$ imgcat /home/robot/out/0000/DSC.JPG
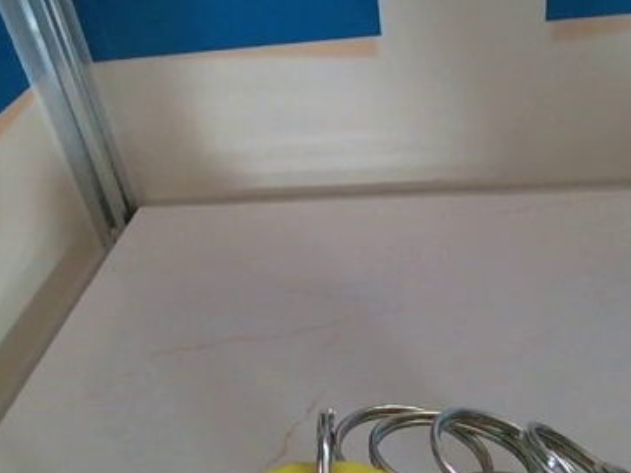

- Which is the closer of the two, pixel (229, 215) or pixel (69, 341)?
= pixel (69, 341)
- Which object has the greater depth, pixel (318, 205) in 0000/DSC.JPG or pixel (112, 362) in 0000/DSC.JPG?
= pixel (318, 205) in 0000/DSC.JPG
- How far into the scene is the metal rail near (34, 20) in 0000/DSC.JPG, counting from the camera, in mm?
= 548
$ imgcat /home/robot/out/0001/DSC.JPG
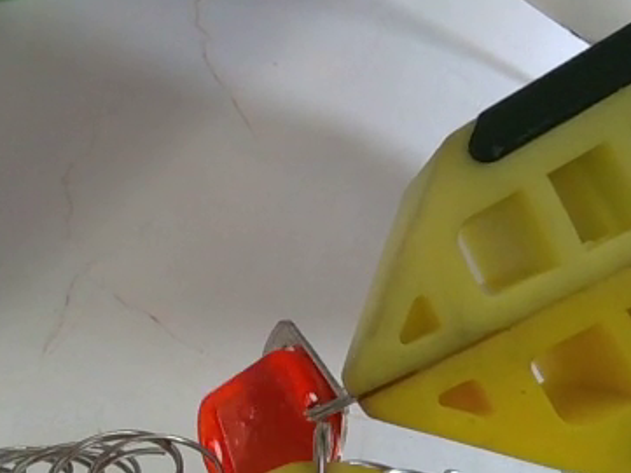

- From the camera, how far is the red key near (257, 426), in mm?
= 115
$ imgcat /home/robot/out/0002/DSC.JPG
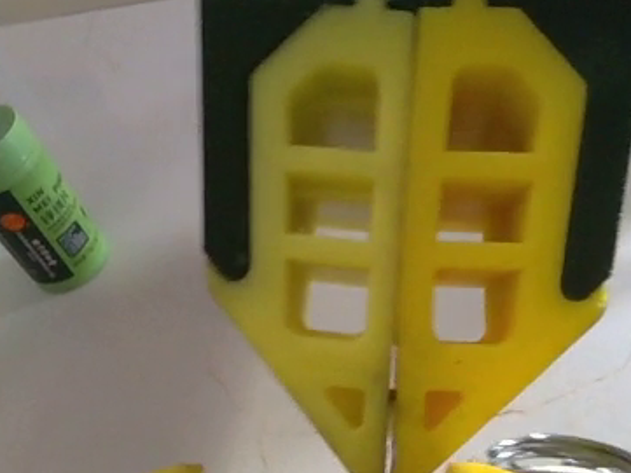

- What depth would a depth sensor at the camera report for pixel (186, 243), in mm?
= 420
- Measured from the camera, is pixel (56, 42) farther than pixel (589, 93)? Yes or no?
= Yes.
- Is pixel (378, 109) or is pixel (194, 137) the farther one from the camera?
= pixel (194, 137)
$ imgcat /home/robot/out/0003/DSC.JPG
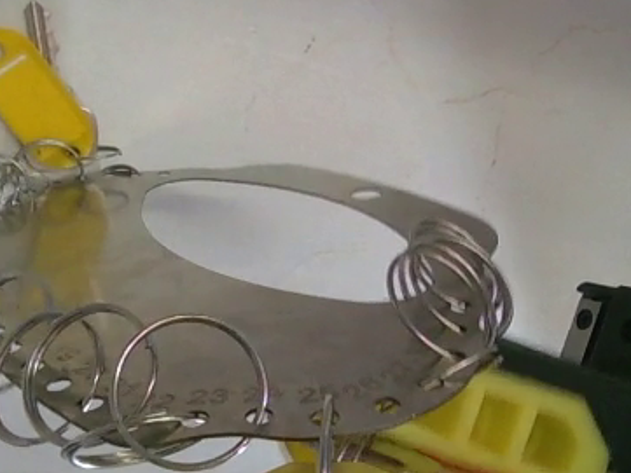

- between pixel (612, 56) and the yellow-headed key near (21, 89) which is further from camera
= pixel (612, 56)
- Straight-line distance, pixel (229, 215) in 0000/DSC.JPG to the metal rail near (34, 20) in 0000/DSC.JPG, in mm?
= 223
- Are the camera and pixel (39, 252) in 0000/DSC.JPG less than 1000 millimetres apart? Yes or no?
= Yes.
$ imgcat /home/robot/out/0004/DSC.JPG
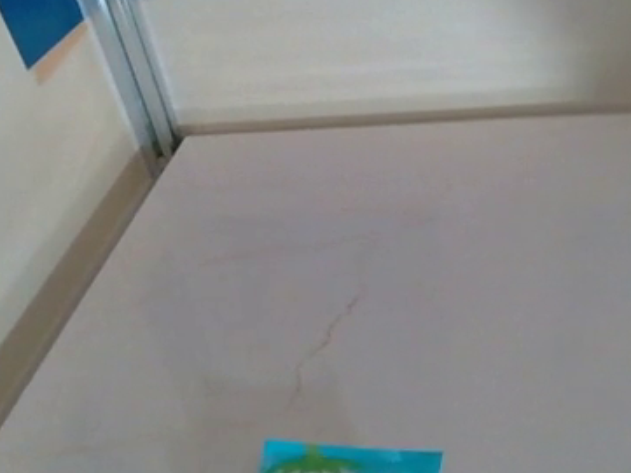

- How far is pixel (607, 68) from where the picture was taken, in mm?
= 587
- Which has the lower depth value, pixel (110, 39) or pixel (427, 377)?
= pixel (427, 377)
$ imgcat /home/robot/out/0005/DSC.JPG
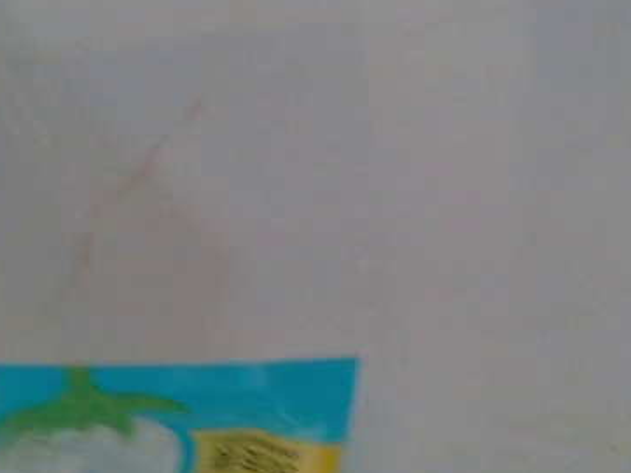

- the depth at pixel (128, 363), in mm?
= 175
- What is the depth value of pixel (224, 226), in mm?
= 203
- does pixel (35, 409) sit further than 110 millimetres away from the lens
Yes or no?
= Yes.
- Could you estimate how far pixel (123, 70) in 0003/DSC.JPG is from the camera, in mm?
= 235
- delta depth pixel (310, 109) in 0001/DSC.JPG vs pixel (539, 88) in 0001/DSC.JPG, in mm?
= 309
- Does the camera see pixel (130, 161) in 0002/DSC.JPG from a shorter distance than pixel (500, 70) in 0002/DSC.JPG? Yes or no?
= No.
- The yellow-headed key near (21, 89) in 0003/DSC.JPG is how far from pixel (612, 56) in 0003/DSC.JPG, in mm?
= 288
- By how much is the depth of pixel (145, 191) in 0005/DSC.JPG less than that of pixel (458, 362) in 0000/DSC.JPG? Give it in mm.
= 204
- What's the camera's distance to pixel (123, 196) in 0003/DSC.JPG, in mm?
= 243
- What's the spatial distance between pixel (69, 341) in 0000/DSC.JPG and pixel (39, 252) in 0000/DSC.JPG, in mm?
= 111
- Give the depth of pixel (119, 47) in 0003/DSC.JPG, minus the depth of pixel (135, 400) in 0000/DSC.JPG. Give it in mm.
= -205
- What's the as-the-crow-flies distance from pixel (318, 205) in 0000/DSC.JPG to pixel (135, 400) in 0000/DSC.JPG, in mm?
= 236
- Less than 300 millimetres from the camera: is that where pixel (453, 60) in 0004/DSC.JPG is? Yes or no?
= No.
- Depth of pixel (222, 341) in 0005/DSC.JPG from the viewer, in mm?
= 174
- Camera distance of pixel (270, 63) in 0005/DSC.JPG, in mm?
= 258
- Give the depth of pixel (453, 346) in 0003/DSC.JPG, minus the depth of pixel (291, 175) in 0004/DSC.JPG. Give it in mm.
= -454
